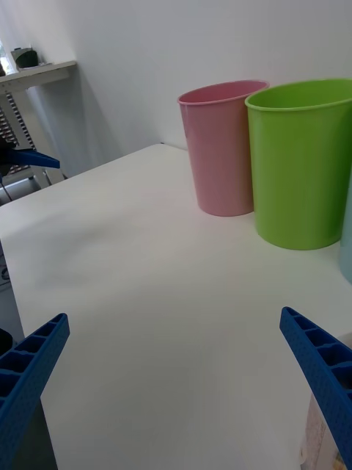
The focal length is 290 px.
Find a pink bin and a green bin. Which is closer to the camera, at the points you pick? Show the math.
Pink bin: at (222, 146), depth ≈ 50.0 cm
Green bin: at (302, 162), depth ≈ 37.7 cm
Comparison: 37.7 < 50.0
Answer: green bin
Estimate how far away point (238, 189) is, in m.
0.546
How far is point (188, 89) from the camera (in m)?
0.809
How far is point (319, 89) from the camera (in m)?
0.442
